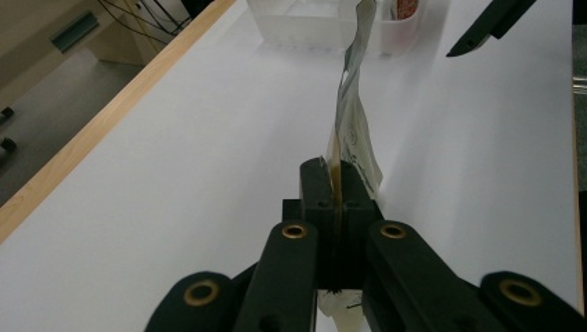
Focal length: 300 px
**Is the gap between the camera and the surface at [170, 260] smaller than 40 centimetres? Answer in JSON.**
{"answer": true}

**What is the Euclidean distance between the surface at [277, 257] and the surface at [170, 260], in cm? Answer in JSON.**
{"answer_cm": 24.1}

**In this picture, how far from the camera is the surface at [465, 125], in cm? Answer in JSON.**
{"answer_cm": 29.0}

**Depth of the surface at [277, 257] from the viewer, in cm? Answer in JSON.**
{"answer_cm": 6.6}

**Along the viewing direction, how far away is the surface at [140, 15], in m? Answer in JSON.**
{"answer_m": 1.467}

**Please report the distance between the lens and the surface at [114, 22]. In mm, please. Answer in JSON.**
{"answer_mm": 1485}

